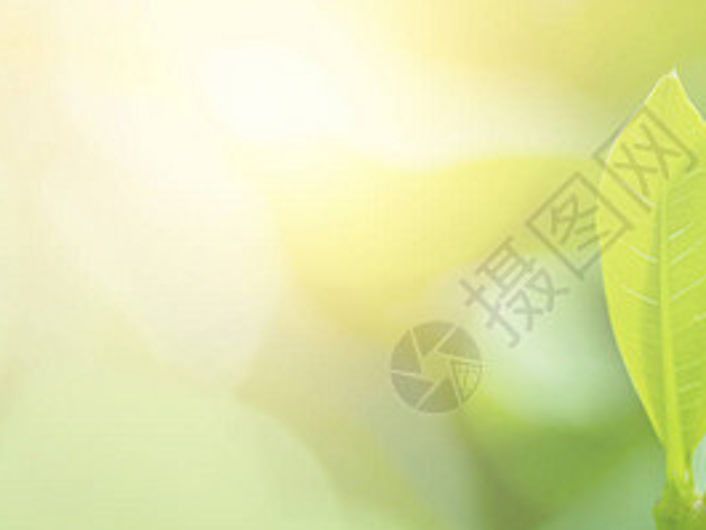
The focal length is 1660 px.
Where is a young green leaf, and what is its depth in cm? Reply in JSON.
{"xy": [686, 257], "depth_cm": 14.4}
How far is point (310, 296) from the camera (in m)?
0.210
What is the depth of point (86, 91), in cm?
21.1
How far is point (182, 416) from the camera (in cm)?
20.2
